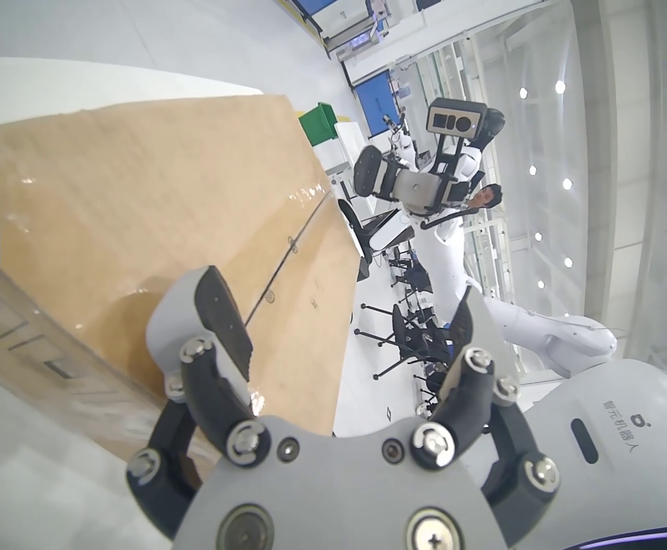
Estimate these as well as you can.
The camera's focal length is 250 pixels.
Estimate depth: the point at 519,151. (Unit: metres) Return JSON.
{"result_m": 5.07}
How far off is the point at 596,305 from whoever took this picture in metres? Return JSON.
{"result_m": 4.80}
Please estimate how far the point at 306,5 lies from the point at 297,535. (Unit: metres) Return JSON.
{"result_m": 4.97}
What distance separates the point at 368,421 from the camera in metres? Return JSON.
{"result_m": 2.34}
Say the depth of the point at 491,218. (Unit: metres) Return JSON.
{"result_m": 5.62}
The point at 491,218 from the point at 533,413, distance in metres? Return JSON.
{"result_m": 6.22}
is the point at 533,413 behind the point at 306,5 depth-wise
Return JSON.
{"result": false}
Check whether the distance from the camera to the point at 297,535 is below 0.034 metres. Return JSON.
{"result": false}
